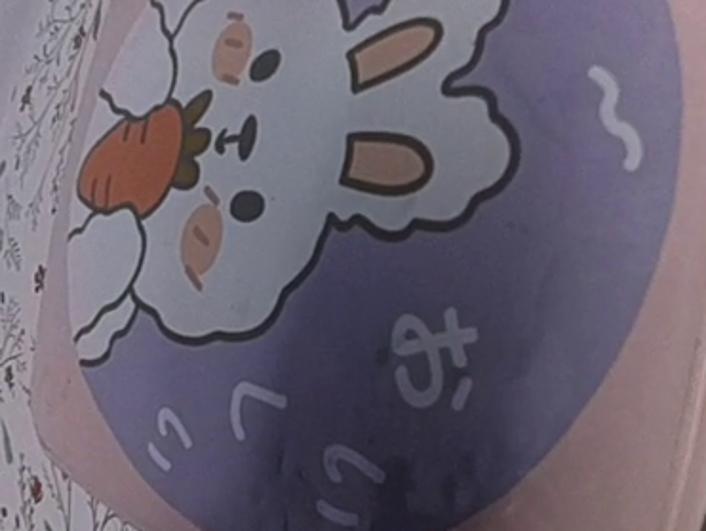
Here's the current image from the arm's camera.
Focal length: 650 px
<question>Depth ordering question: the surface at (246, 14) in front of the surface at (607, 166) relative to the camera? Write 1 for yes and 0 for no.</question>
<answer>0</answer>
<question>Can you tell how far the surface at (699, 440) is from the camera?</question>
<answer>7.4 centimeters</answer>
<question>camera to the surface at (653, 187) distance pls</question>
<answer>8.2 centimeters</answer>
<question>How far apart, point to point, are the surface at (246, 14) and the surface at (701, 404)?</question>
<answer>12.6 centimeters</answer>
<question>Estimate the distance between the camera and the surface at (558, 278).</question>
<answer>8.9 centimeters</answer>
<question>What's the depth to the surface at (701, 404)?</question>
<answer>7.5 centimeters</answer>
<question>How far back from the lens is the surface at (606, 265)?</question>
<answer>8.5 centimeters</answer>
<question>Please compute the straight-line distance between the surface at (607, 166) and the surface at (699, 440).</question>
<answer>4.0 centimeters</answer>
